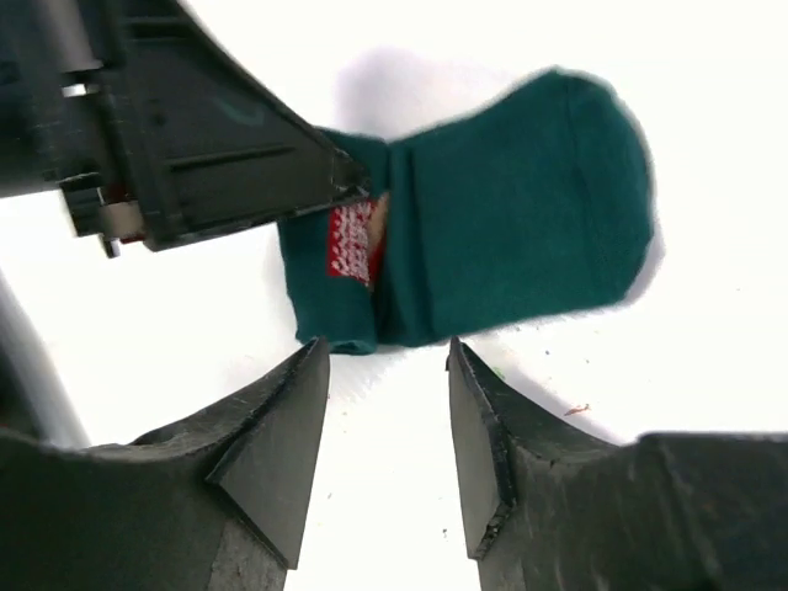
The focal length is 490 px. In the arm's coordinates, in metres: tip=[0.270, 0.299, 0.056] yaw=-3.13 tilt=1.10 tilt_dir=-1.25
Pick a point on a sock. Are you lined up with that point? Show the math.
Sock: pixel (518, 202)
Going straight down, the gripper lands at: (453, 354)
Offset right in the picture ≈ 0.030 m
Offset up in the picture ≈ 0.055 m
Picture right, in the arm's axes = (cos(yaw), sin(yaw)) = (cos(-3.13), sin(-3.13)) = (-1.000, -0.012)
Picture up, in the arm's axes = (-sin(yaw), cos(yaw)) = (0.012, -1.000)
Move = offset right × picture right + offset up × picture up = 0.030 × (-1.000, -0.012) + 0.055 × (0.012, -1.000) = (-0.029, -0.055) m
Target = tip + move = (0.270, 0.299) + (-0.029, -0.055) = (0.241, 0.244) m
Distance to move = √((-0.029)² + (-0.055)²) = 0.062 m
Lined up (within 0.02 m)? 0.062 ≥ 0.02, so no
